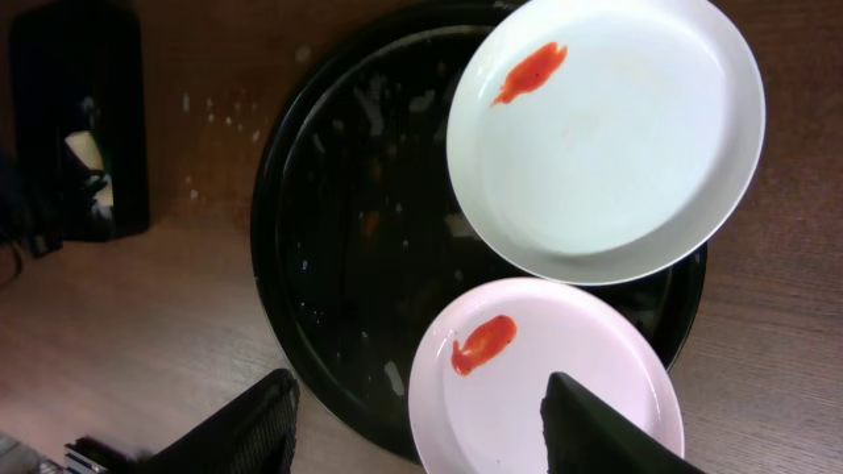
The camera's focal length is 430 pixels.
Prompt: Lateral shift needed to align the end effector with the round black tray at pixel (329, 237), in inches? Return JSON. Positive means right.
Response: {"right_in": -3.2}

Prompt: How much does the wrist need to advance for the fingertips to be even with the round black tray at pixel (329, 237), in inches? Return JSON.
Response: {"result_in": 11.0}

